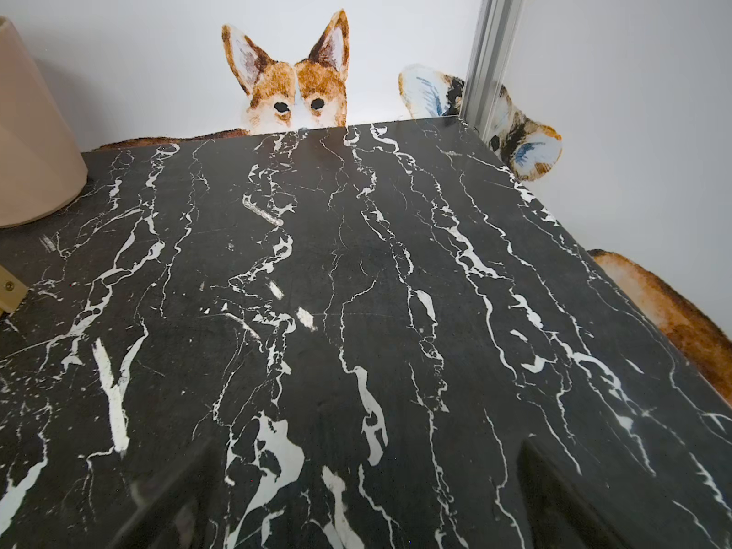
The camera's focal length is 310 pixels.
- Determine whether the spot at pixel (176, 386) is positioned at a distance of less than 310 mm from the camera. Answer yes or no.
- Yes.
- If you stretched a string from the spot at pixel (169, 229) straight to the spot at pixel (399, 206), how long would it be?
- Measured point to point, the spot at pixel (169, 229) and the spot at pixel (399, 206) are 206 mm apart.
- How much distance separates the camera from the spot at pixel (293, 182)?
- The image puts the spot at pixel (293, 182) at a depth of 317 mm.
